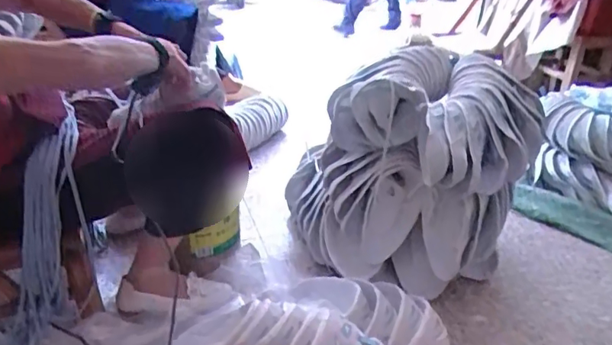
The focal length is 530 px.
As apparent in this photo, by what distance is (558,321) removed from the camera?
121.5 cm

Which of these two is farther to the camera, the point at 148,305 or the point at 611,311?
the point at 611,311

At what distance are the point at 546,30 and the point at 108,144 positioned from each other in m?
2.133

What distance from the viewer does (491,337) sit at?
1.131 metres

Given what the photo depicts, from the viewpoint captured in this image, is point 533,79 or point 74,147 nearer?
point 74,147

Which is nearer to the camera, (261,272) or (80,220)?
(80,220)

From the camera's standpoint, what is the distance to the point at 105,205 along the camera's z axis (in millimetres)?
1012

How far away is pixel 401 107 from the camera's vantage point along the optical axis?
3.904 ft

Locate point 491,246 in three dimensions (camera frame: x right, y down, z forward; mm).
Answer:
(417, 166, 1188)

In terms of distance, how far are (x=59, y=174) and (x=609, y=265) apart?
4.540ft

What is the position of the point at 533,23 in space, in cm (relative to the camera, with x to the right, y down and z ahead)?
(106.3, -69.8, 246.9)

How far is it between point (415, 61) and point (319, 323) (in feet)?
2.384

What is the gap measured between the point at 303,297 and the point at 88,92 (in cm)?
62.5

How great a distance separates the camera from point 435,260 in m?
1.256

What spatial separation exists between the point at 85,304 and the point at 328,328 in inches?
17.96

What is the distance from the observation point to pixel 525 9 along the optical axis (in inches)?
100.37

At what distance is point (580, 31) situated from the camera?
2225 millimetres

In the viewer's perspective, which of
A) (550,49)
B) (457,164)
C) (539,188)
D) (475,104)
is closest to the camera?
(457,164)

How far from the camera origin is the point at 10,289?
3.001ft

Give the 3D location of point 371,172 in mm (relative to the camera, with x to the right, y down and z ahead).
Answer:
(148, -1, 1196)

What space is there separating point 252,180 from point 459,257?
0.848 metres

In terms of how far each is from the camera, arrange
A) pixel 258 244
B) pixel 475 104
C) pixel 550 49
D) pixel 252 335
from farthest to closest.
pixel 550 49
pixel 258 244
pixel 475 104
pixel 252 335

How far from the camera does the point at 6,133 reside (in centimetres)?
76.1
